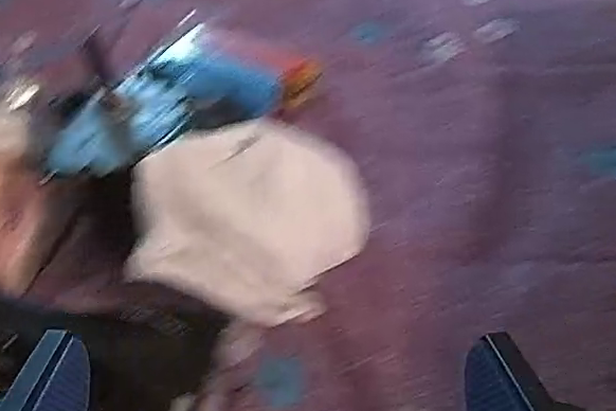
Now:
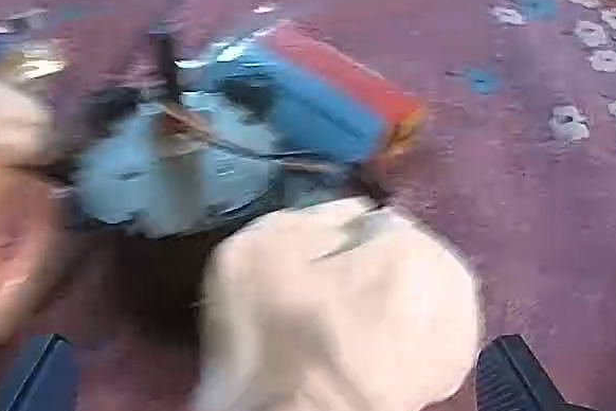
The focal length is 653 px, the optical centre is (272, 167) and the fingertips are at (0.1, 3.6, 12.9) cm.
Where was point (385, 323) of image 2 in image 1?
[277, 202]
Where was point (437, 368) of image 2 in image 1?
[325, 231]
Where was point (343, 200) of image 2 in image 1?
[233, 127]
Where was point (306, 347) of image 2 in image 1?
[216, 225]
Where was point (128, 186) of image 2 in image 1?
[84, 149]
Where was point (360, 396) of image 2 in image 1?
[267, 261]
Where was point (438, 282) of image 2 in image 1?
[314, 165]
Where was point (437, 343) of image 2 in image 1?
[322, 213]
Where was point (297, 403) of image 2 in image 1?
[221, 272]
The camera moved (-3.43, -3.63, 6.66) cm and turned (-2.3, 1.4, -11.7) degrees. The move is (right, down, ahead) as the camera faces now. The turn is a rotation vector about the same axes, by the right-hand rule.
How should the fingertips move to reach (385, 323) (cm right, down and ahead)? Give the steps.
Match in image 1: (277, 202)
Lens distortion: small
With the camera's turn undone = (277, 202) rotated by (2.3, -1.4, 11.7) degrees = (257, 175)
Shift in y = 175 - 323 = -148 px
Pixels from centre = 175 - 167 = 8 px
Depth = (focal length * move down - pixels from centre * move ahead) / shift = (653 * (-3.63) - 8 * 6.66) / (-148) = (-2370.39 - 53.28) / (-148) = -2423.67 / (-148) = 16.4 cm
Right of the camera: about 2.9 cm
Down from the camera: about 4.1 cm
Offset = (right, down, depth) - fingertips = (2.9, 4.1, 16.4) - (0.1, 3.6, 12.9) = (2.8, 0.5, 3.5) cm
Would closing now pinch that exact spot? no
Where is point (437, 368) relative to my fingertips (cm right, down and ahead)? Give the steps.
Match in image 1: (325, 231)
Lens distortion: noticeable, but triangulation still works here
With the camera's turn undone = (325, 231) rotated by (2.3, -1.4, 11.7) degrees = (298, 212)
Shift in y = 212 - 368 = -156 px
Pixels from centre = 212 - 167 = 45 px
Depth = (focal length * move down - pixels from centre * move ahead) / shift = (653 * (-3.63) - 45 * 6.66) / (-156) = (-2370.39 - 299.7) / (-156) = -2670.09 / (-156) = 17.1 cm
Right of the camera: about 4.6 cm
Down from the camera: about 5.6 cm
Offset = (right, down, depth) - fingertips = (4.6, 5.6, 17.1) - (0.1, 3.6, 12.9) = (4.5, 2.0, 4.2) cm
Would closing now pinch that exact spot? no
